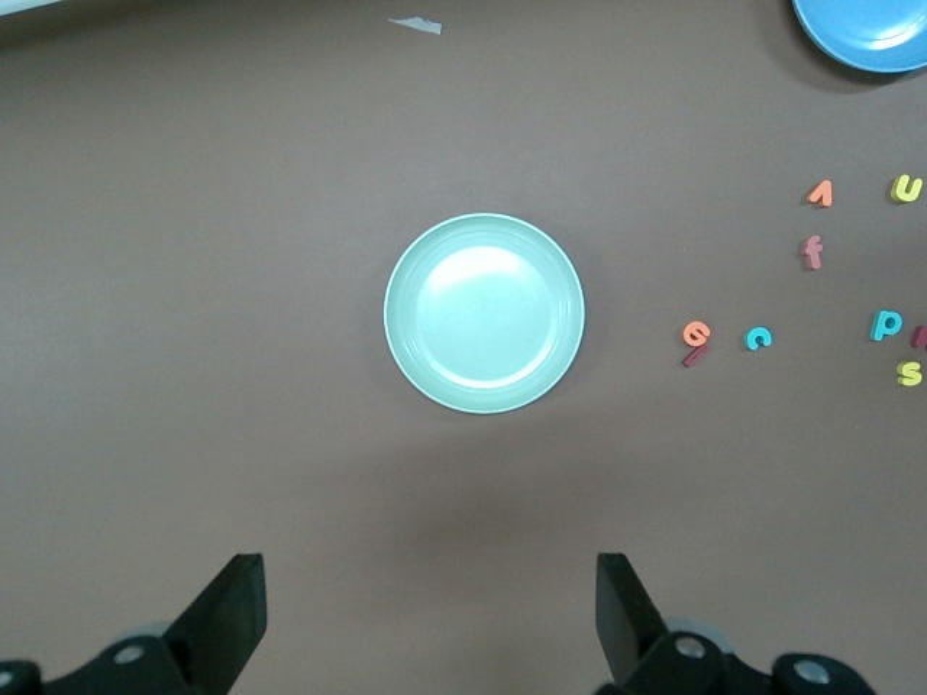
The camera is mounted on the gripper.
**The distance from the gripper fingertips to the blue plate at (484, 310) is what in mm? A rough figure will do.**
approximately 425 millimeters

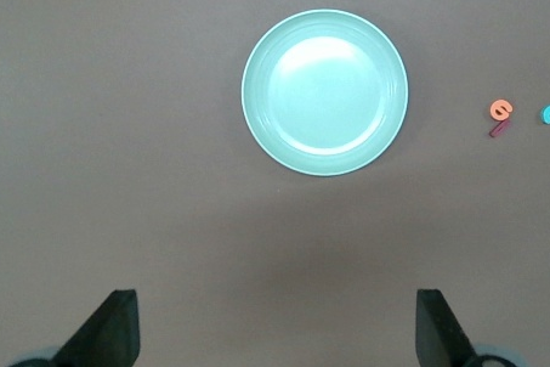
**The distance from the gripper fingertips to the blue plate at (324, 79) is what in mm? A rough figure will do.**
approximately 431 millimeters

